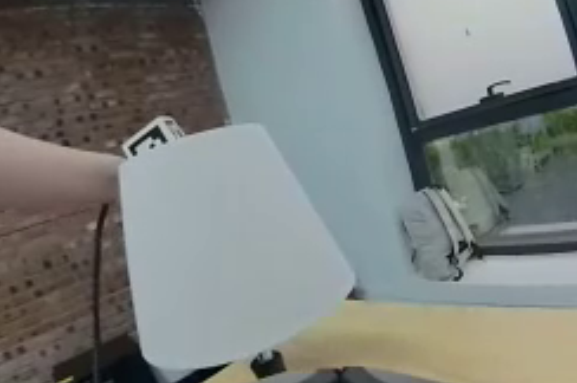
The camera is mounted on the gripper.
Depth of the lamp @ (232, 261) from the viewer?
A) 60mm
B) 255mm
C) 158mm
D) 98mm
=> B
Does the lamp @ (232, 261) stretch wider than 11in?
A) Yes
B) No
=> B
